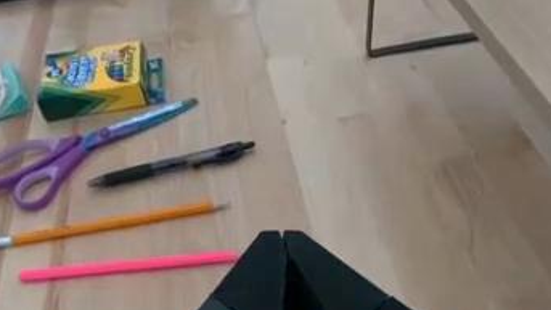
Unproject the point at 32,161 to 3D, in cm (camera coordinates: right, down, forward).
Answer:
(-21.4, 0.6, 43.8)

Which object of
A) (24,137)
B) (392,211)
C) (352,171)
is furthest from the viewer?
(24,137)

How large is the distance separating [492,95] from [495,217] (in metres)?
0.13

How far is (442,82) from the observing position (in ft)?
1.57

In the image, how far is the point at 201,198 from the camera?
1.325 feet

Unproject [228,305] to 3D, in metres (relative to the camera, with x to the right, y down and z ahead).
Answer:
(-0.007, 0.021, 0.071)

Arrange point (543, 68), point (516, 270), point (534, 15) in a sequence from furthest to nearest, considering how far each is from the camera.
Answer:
1. point (516, 270)
2. point (534, 15)
3. point (543, 68)

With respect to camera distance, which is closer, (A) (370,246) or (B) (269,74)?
(A) (370,246)

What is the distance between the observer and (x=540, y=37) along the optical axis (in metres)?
0.28

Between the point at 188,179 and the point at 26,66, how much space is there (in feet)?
0.84

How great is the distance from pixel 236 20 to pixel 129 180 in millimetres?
239

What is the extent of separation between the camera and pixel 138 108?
477 mm

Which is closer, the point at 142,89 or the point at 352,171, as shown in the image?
the point at 352,171

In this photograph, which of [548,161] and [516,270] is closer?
[516,270]

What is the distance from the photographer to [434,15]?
0.55 m

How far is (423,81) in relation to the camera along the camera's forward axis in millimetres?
483

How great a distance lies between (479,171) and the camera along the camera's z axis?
0.41m

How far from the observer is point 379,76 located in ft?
1.61

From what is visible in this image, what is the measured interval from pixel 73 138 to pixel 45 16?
0.24 m

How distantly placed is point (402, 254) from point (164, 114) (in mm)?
238

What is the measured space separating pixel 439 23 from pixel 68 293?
1.406 ft

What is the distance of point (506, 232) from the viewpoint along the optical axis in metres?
0.37

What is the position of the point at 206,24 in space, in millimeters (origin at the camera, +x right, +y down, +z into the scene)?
(-77, -142, 565)
